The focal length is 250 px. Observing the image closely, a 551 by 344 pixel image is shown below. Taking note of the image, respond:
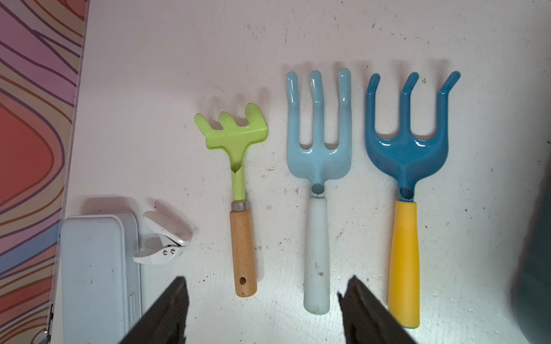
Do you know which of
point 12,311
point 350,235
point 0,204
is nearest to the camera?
point 350,235

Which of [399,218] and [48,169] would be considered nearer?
[399,218]

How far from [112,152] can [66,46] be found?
0.611 feet

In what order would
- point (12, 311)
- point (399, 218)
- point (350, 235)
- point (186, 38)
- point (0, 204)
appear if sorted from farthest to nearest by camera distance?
point (12, 311)
point (0, 204)
point (186, 38)
point (350, 235)
point (399, 218)

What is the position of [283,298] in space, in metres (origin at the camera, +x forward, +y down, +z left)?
(0.268, 0.123, -0.008)

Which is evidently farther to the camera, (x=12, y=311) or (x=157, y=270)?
(x=12, y=311)

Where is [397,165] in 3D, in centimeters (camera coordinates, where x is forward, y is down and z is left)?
(23.7, -0.6, -11.4)

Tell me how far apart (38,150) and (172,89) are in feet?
0.75

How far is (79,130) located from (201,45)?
198 mm

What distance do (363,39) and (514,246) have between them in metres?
0.22

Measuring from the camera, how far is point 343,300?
0.10 metres

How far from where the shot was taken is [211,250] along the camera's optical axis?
28.2 cm

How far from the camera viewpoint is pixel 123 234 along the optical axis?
0.27 metres

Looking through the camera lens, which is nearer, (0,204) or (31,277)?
(0,204)

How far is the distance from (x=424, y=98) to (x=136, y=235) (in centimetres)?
34.1

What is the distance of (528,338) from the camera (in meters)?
0.21

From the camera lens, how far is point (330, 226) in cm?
25.7

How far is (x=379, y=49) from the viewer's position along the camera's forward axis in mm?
242

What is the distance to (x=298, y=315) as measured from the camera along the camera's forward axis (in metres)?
0.27

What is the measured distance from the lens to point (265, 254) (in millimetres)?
270

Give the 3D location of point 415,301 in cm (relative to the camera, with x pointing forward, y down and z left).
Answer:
(22.9, 10.5, -12.2)

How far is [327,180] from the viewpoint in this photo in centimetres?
24.9

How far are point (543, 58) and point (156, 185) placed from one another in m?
0.40
